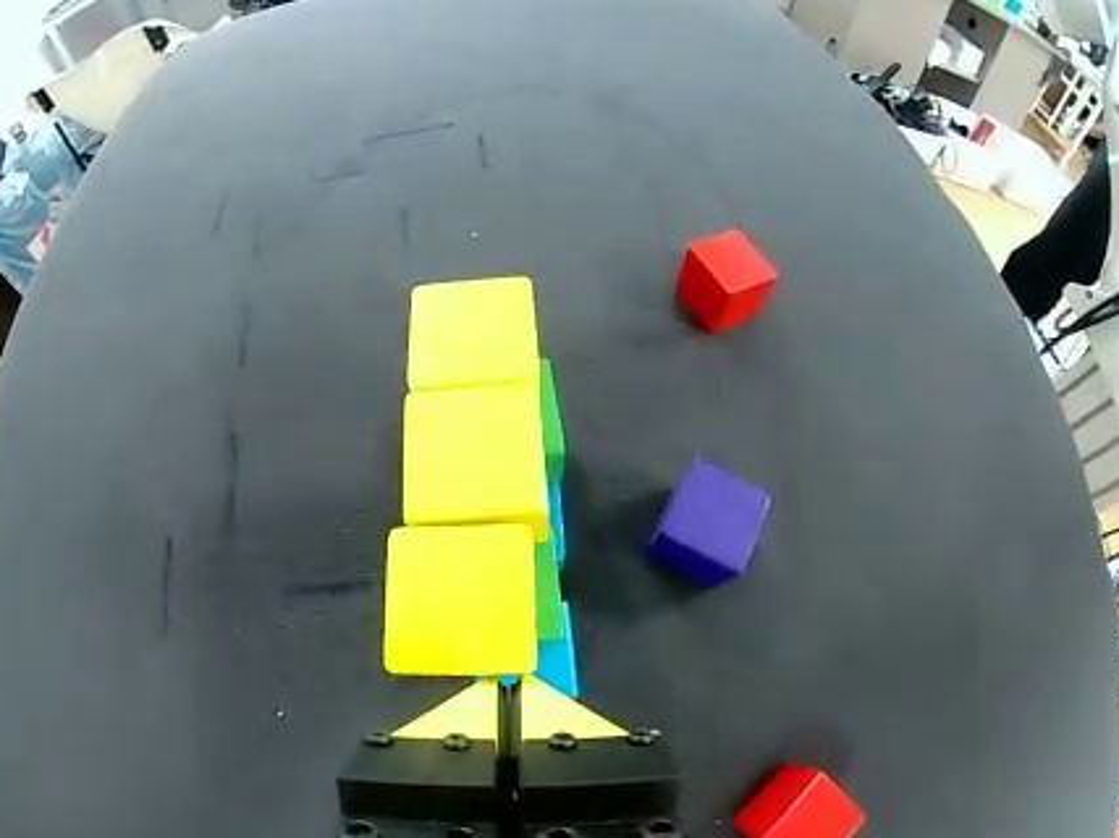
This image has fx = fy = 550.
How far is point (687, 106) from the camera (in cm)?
29.7
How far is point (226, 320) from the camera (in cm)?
24.7
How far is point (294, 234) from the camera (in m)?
0.265
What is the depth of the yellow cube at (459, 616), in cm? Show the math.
True span ≈ 2.9 cm
Endpoints: (459, 527), (459, 674)
Apparent span = 674 - 527 = 147 px
Distance = focal length × true span / apparent span = 550 × 2.9 / 147 = 10.9 cm
